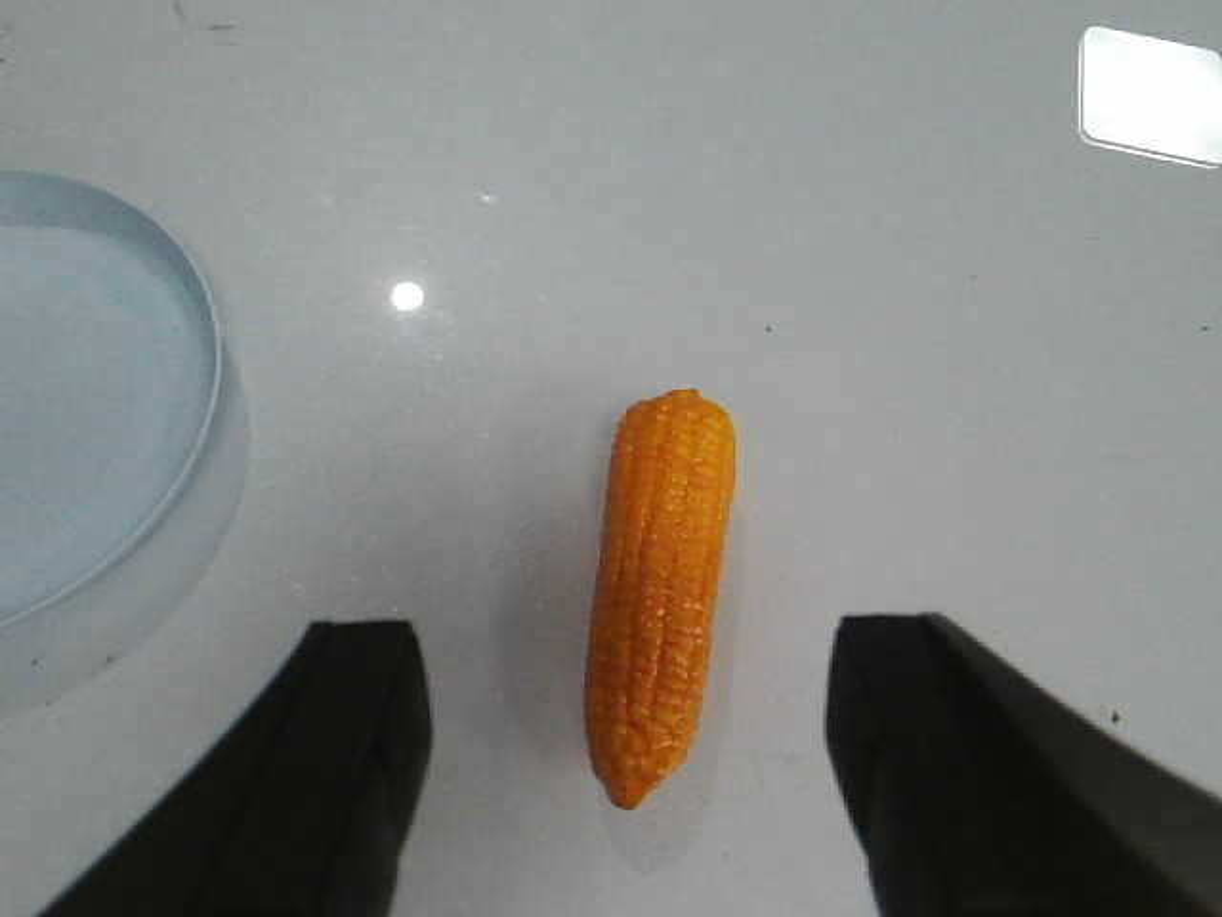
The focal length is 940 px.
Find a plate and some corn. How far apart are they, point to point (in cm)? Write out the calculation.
Plate: at (107, 323), depth ≈ 36.3 cm
Corn: at (673, 459), depth ≈ 31.1 cm
Gap in the image plane ≈ 21.9 cm
Depth gap = 36.3 - 31.1 = 5.2 cm
Distance = sqrt(gap in the image plane^2 + depth gap^2) = sqrt(21.9^2 + 5.2^2) = 22.5 cm
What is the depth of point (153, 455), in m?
0.344
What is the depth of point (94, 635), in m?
0.319
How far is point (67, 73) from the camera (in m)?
0.411
